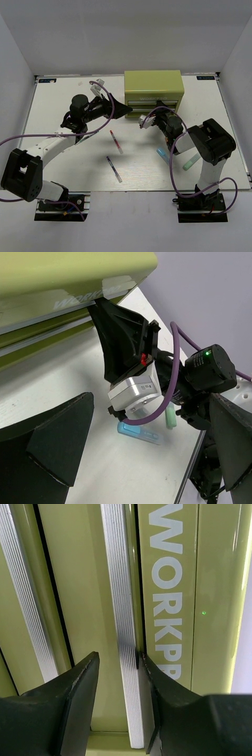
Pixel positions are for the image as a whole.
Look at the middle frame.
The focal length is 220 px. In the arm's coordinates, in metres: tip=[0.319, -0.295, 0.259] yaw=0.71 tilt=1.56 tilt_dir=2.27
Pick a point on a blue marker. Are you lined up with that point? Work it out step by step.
Blue marker: at (133, 432)
Where the gripper would land, going straight down: (22, 465)
Gap right in the picture ≈ 0.168 m
Gap up in the picture ≈ 0.096 m
Picture right, in the arm's axes = (cos(yaw), sin(yaw)) = (cos(0.71), sin(0.71)) = (0.758, 0.652)
Picture up, in the arm's axes = (-sin(yaw), cos(yaw)) = (-0.652, 0.758)
Move = gap right · picture right + gap up · picture up = 0.168 · (0.758, 0.652) + 0.096 · (-0.652, 0.758) = (0.065, 0.182) m
New position = tip + move = (0.319, -0.295) + (0.065, 0.182) = (0.384, -0.113) m
Length of the move = √(0.065² + 0.182²) = 0.193 m
Lined up (within 0.02 m)? 0.193 ≥ 0.02, so no
